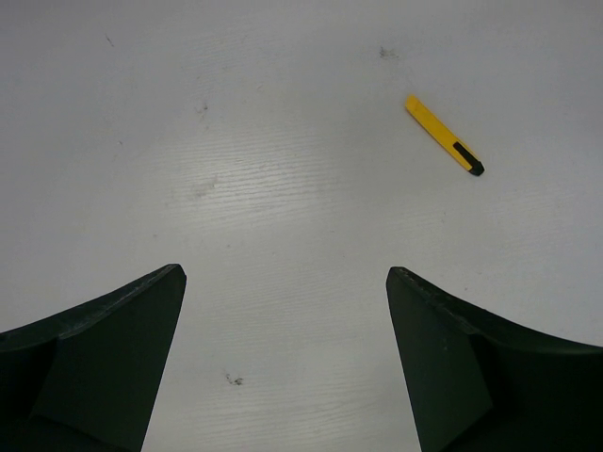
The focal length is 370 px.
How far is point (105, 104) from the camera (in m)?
0.38
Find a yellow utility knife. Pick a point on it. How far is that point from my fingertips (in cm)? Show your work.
Where the fingertips would meet: at (283, 273), depth ≈ 14.9 cm
Yellow utility knife: at (426, 118), depth ≈ 35.4 cm
Forward = object depth - fingertip depth = 35.4 - 14.9 = 20.5 cm
Right of the fingertips ≈ 13.0 cm
Down from the fingertips ≈ -12.7 cm
Distance = √(forward² + right² + down²) = √(20.5² + 13.0² + (-12.7)²) = 27.4 cm
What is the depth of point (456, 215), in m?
0.35
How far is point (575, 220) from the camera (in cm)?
34.3
